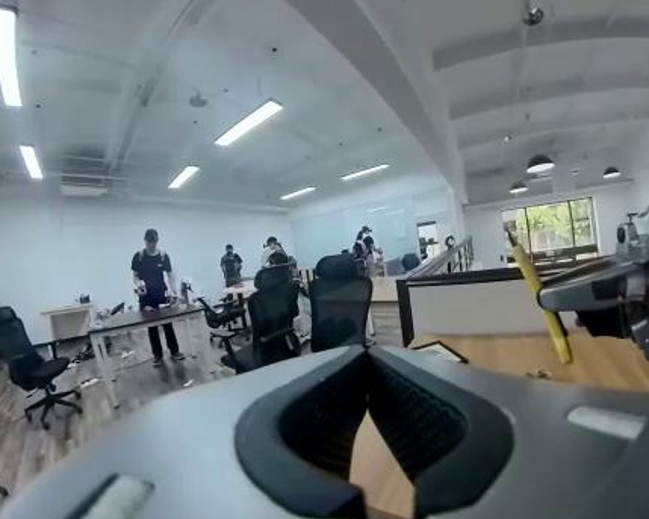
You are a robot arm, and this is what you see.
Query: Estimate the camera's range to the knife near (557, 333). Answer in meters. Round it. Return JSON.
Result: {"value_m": 0.16}
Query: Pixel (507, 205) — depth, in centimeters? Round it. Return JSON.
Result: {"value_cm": 494}
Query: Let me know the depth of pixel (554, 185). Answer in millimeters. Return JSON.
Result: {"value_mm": 4110}
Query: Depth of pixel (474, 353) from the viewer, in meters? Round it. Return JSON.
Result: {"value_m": 0.71}
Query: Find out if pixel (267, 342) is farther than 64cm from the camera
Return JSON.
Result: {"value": true}
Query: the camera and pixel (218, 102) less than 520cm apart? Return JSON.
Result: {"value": true}
